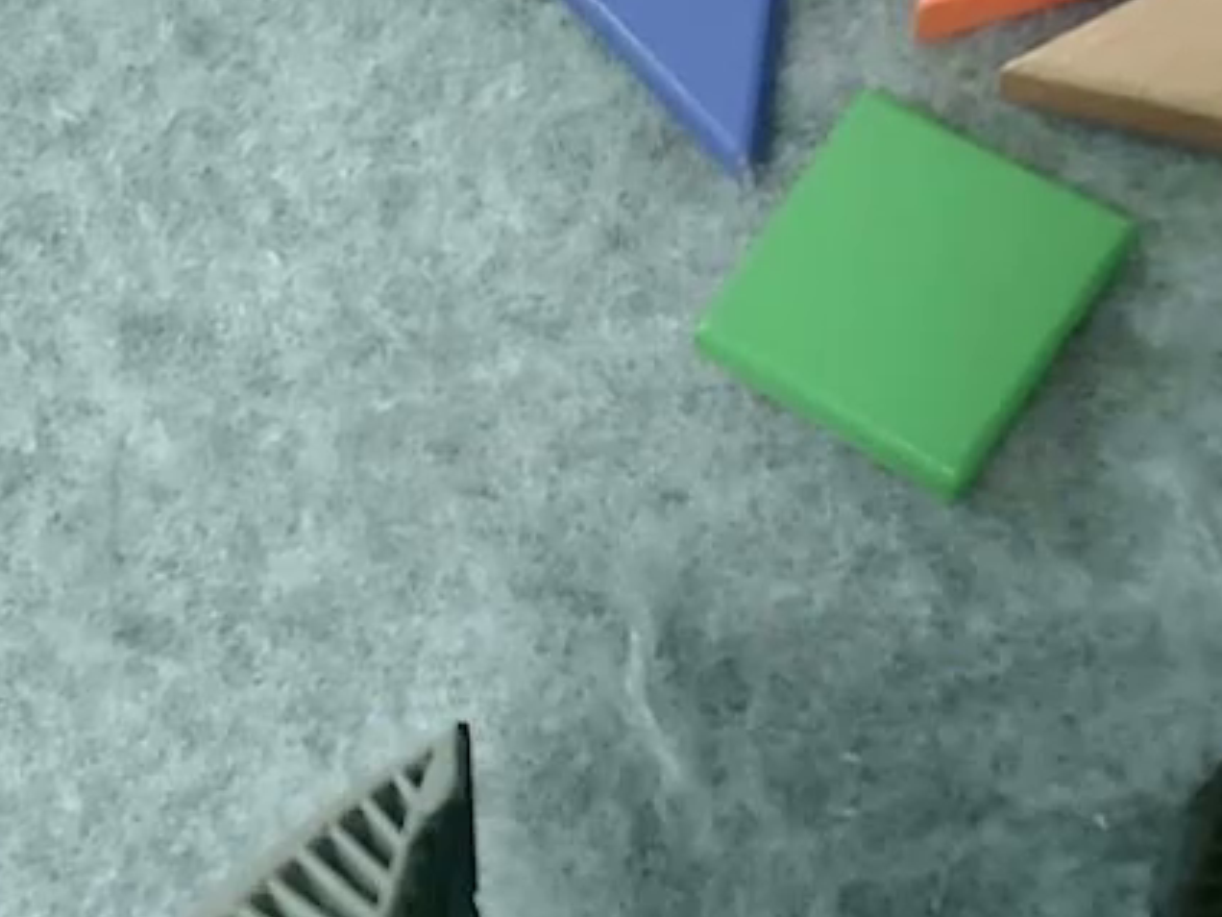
Prompt: What's the grasp width for the green square (cm)?
Response: approximately 3.4 cm

